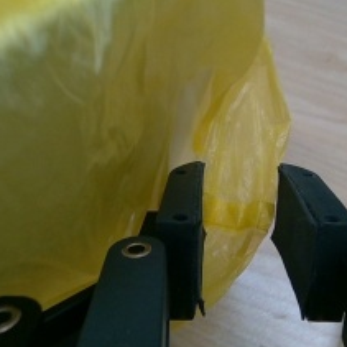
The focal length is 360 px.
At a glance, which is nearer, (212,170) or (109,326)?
(109,326)

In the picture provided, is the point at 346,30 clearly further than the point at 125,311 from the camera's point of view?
Yes

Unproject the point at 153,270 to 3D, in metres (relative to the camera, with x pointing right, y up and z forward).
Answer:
(-0.003, -0.017, 0.063)

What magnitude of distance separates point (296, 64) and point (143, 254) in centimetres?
26.0

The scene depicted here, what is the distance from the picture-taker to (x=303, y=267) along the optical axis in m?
0.077

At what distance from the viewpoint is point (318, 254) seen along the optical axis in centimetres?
7.1

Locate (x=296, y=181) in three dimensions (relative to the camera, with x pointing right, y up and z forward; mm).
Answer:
(31, -2, 87)

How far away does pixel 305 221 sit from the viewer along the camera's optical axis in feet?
0.245

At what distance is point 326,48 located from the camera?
0.296 m

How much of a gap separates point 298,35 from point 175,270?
29.9 cm

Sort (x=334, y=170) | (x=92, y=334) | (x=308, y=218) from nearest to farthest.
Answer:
(x=92, y=334)
(x=308, y=218)
(x=334, y=170)

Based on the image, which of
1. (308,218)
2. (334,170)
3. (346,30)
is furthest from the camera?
(346,30)

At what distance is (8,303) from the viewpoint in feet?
0.201

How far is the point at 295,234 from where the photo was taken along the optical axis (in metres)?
0.082

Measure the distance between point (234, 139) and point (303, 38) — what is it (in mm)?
239

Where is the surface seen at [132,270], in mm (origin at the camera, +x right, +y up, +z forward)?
(-7, -17, 63)

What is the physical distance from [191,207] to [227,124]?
0.048 meters

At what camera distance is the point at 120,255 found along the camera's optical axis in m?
0.067

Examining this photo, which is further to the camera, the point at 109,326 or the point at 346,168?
the point at 346,168

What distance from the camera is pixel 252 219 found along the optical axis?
4.50 inches

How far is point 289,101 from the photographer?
0.829 feet

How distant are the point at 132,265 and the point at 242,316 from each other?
0.370 feet

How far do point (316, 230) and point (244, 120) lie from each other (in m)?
0.057
